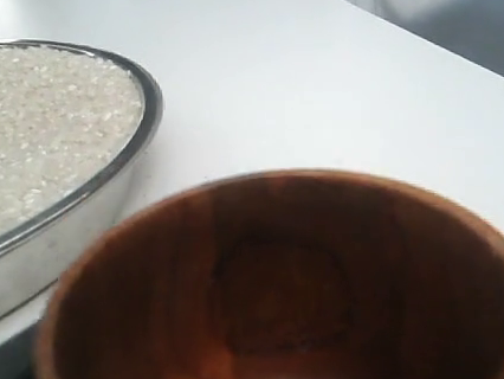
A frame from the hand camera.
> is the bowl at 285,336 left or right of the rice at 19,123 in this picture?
right
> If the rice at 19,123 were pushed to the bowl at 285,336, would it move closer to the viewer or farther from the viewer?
closer
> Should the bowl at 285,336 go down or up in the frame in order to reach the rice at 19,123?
up
